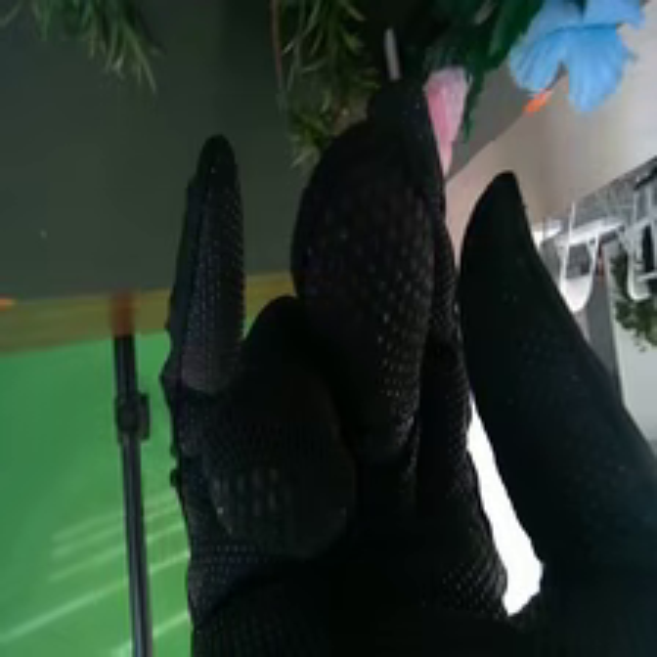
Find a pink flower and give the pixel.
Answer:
(447, 109)

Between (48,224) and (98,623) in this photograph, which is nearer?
(48,224)

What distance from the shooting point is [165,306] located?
0.33m

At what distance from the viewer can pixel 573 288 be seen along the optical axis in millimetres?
2527

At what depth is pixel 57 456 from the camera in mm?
970

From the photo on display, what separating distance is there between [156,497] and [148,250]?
38.35 inches

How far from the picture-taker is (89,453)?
3.294 ft

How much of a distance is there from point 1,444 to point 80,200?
1.11m

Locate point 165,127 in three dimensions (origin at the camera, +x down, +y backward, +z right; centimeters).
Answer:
(-5.0, -14.8, -7.5)

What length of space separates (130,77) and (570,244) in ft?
9.92

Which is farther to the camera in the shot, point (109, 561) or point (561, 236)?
point (561, 236)

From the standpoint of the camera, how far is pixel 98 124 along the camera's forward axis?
136 millimetres

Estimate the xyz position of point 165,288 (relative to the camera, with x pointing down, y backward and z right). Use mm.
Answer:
(-19, -290, -146)

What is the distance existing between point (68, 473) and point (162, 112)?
113.8cm

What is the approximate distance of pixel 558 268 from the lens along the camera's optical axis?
259.3cm

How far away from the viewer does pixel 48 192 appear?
156 mm

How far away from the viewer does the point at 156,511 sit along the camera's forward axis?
1032 millimetres

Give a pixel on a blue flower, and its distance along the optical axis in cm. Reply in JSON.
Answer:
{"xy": [576, 51], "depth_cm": 12.1}

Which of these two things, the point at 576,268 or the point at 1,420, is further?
the point at 576,268
